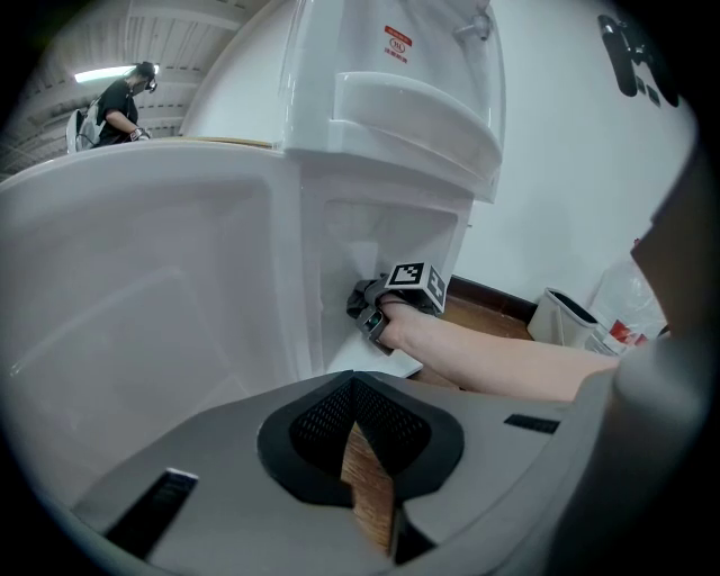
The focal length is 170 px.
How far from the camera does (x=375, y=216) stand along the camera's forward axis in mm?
361

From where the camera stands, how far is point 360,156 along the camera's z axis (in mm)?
103

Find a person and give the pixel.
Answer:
[118, 105]

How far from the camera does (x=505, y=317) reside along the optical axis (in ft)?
2.095

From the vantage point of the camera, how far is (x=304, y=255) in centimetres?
15.1

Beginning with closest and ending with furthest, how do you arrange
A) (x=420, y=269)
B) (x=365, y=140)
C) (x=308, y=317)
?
(x=365, y=140) → (x=308, y=317) → (x=420, y=269)

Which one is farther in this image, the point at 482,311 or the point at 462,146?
the point at 482,311

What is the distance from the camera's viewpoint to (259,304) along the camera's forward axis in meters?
0.123

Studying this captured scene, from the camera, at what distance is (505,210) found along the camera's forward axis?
52.1 centimetres

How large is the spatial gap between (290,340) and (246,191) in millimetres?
140

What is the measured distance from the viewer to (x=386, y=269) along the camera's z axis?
0.441 metres

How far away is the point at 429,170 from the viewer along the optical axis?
13.1 cm

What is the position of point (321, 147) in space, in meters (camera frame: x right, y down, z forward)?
(-0.024, -0.088, 0.090)

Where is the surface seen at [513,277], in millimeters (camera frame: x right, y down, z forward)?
(686, -35, 595)

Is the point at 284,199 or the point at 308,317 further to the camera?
the point at 308,317

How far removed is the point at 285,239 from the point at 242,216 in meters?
0.038

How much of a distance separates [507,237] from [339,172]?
770 mm

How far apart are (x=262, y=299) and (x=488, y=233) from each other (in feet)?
2.662
